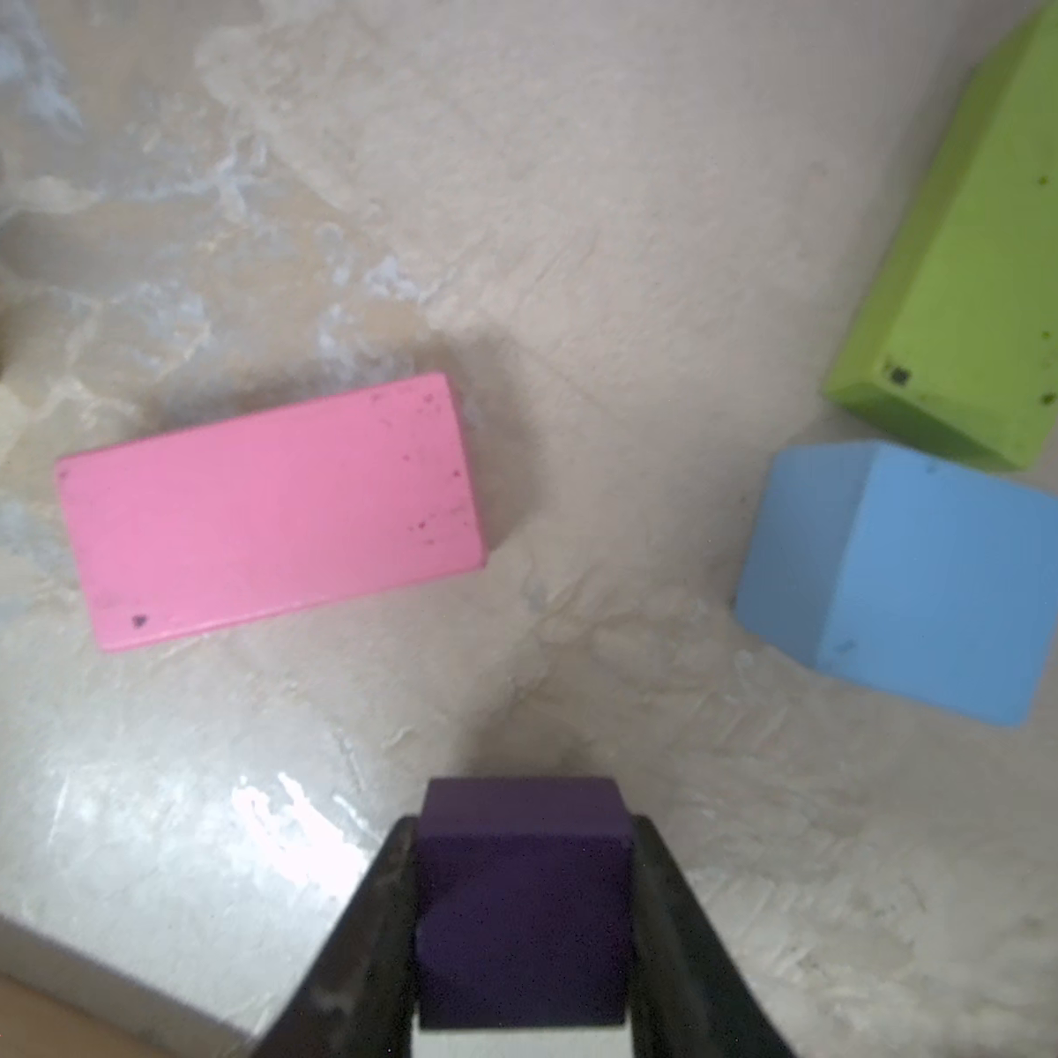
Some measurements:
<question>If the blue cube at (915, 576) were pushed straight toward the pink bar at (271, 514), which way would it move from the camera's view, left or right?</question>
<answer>left</answer>
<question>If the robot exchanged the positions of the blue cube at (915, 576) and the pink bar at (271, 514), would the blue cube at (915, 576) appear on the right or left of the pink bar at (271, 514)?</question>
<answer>left</answer>
